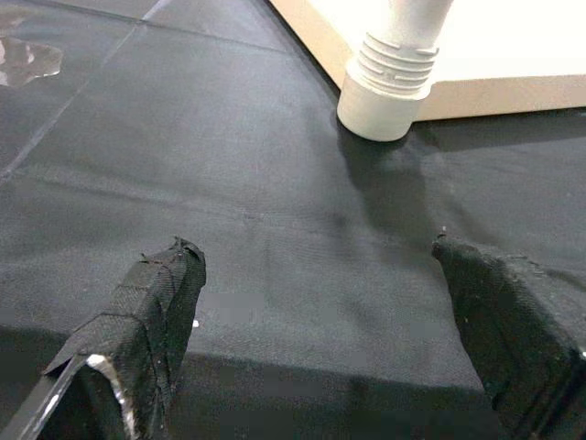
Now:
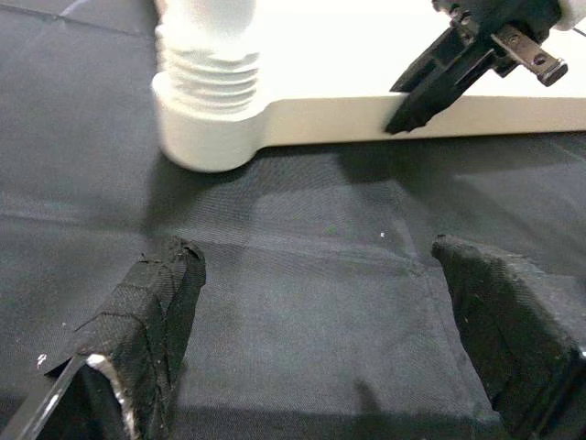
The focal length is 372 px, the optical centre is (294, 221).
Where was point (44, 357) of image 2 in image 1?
hidden
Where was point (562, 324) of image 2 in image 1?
on the gripper
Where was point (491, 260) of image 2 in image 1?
on the gripper
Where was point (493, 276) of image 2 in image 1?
on the gripper
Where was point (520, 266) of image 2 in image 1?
on the gripper
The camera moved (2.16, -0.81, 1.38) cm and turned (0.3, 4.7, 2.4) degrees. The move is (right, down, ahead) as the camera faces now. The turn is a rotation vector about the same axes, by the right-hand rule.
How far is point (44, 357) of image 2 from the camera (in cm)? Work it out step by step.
Same point in image 1: hidden, so can't triangulate
Estimated depth: about 13.1 cm
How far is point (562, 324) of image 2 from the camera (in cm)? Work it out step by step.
Same point in image 1: it moves with the camera, so can't triangulate
Estimated depth: about 6.3 cm
